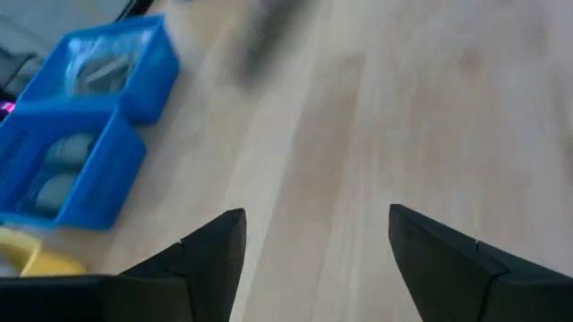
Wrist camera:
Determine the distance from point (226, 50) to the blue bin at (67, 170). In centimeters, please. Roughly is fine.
20 centimeters.
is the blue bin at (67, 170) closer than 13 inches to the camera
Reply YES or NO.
YES.
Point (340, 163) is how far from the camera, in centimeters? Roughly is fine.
23 centimeters.
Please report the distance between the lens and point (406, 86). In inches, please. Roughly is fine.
10 inches.
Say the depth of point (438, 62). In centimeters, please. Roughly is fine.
24 centimeters.
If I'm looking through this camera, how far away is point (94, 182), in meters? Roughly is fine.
0.23 meters.
